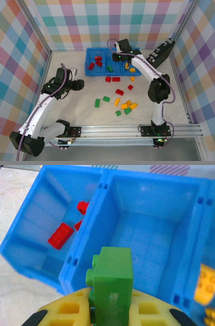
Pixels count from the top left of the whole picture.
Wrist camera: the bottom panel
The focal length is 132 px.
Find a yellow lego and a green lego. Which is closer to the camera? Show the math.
Yellow lego: pixel (205, 286), depth ≈ 20.7 cm
Green lego: pixel (112, 286), depth ≈ 6.5 cm
Depths: 6.5 < 20.7
Closer to the camera: green lego
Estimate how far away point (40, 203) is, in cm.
28.8
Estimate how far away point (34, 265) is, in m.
0.317
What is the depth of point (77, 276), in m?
0.205
